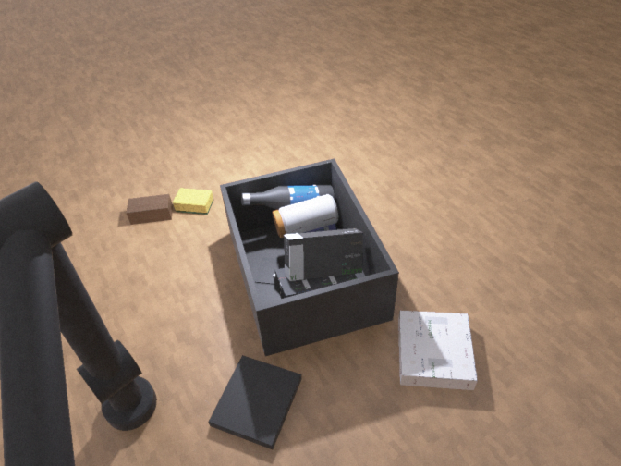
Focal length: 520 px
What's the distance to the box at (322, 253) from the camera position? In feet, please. The distance between the lens and the box at (322, 253) is 3.8 ft.
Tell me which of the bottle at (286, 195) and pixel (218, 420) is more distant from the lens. Out of the bottle at (286, 195) and pixel (218, 420), the one further from the camera is the bottle at (286, 195).
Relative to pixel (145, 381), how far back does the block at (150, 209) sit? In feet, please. Along the optical axis, the block at (150, 209) is offset behind pixel (145, 381) by 1.1 ft.
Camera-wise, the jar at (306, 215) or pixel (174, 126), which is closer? Checking the jar at (306, 215) against pixel (174, 126), the one with less depth is the jar at (306, 215).
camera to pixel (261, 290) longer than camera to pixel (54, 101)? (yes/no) no
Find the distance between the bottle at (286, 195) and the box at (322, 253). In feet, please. The estimated distance from the box at (322, 253) to the bottle at (286, 195) is 0.7 ft.
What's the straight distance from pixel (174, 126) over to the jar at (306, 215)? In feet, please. Pixel (174, 126) and the jar at (306, 215) are 2.6 ft apart.
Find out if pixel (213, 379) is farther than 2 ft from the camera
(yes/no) yes
